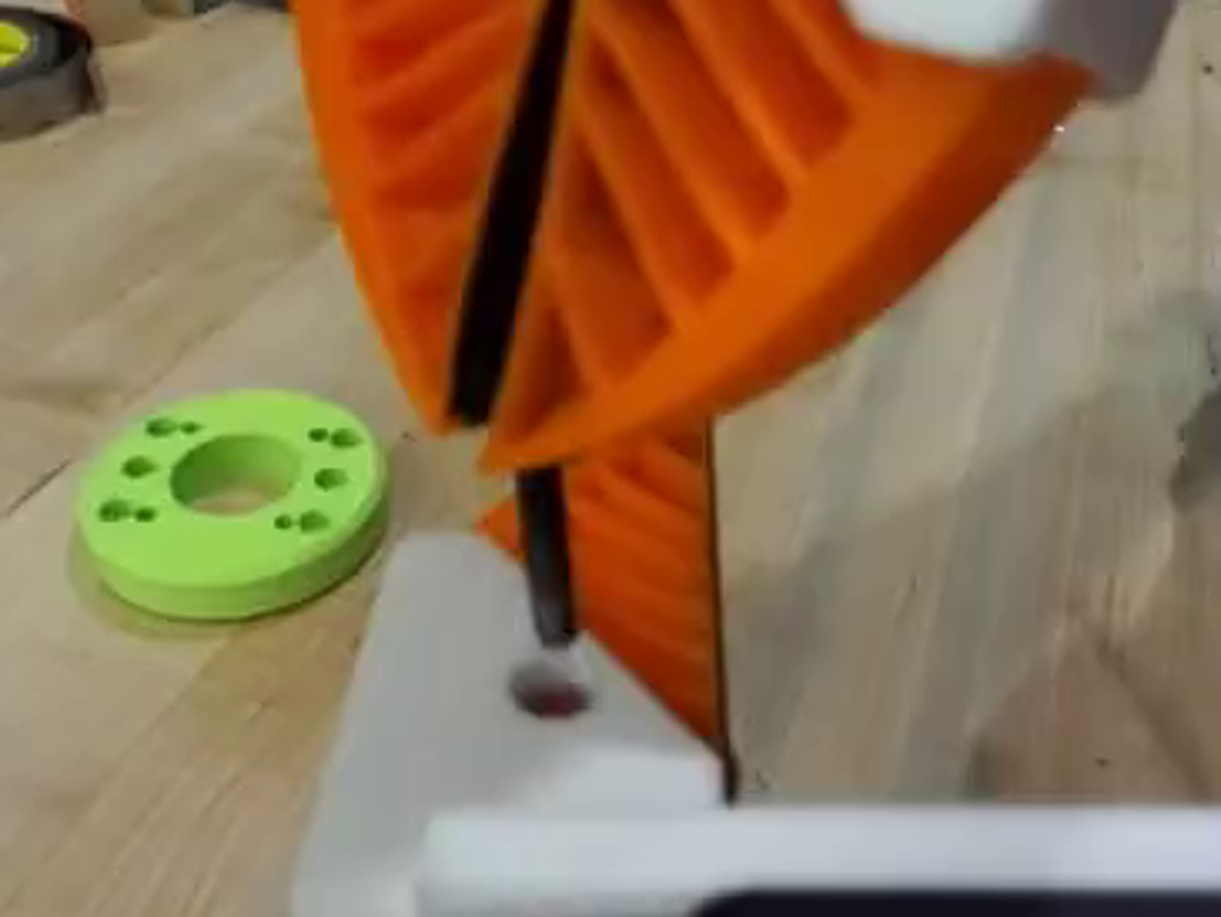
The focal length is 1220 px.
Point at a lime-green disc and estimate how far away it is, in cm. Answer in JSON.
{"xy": [235, 490], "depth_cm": 39.3}
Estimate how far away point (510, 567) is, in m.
0.122
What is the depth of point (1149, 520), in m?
0.424
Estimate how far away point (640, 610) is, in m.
0.148
